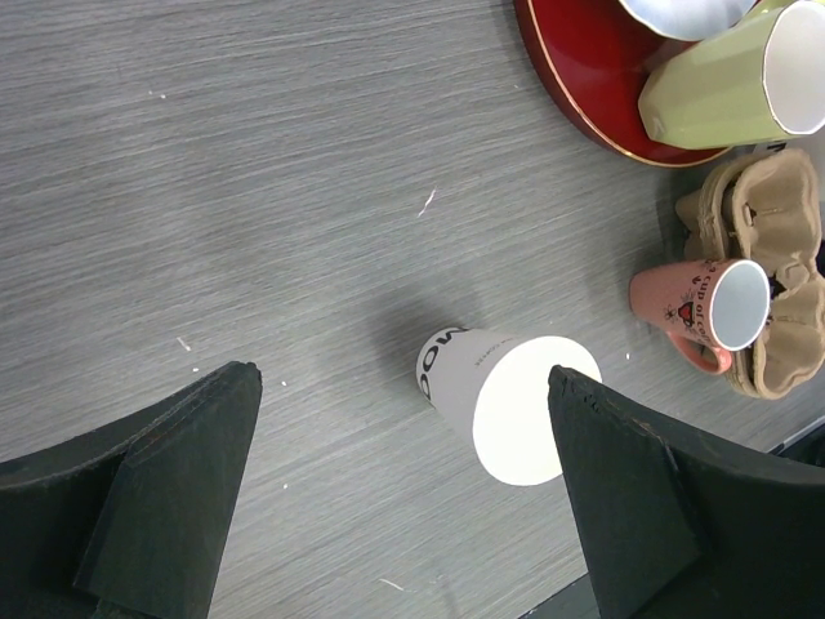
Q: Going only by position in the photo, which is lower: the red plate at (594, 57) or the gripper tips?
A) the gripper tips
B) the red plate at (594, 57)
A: A
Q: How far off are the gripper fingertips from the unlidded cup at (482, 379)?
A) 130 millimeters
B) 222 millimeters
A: A
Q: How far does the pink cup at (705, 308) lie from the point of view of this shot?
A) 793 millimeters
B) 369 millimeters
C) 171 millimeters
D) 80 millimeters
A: B
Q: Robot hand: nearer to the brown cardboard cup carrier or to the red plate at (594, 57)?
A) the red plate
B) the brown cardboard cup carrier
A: A
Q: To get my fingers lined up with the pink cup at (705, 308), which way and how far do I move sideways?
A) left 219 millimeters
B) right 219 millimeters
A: B
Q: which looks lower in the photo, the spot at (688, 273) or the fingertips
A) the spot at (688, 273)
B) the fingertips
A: B
